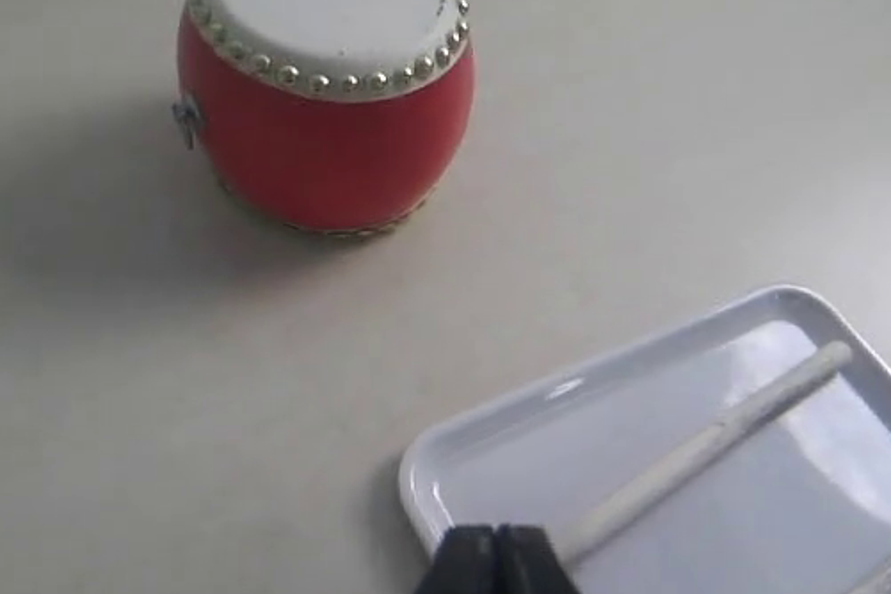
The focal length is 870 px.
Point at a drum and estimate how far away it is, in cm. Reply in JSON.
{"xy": [326, 80], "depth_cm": 35.9}
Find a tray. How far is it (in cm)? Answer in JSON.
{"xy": [737, 561], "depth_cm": 38.6}
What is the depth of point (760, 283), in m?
0.482
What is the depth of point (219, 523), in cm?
35.8
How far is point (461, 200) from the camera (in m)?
0.478
